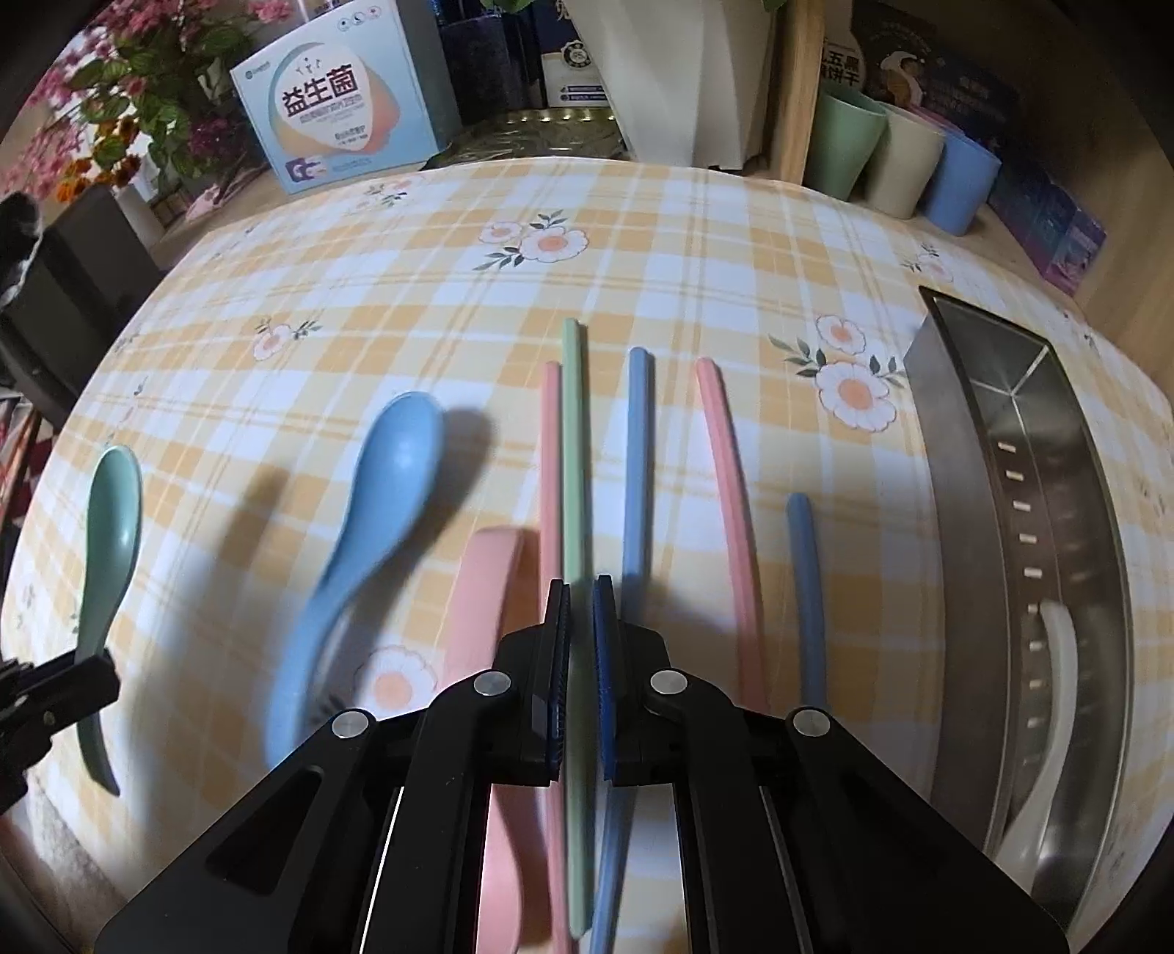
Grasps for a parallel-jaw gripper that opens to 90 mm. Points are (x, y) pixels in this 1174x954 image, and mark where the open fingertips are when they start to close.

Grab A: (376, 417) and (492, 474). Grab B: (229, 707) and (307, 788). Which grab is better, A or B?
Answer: A

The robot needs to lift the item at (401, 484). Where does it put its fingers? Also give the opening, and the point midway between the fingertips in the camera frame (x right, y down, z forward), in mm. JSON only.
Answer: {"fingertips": [[331, 502], [437, 556]], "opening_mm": 53, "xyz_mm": [-71, 14, 149]}

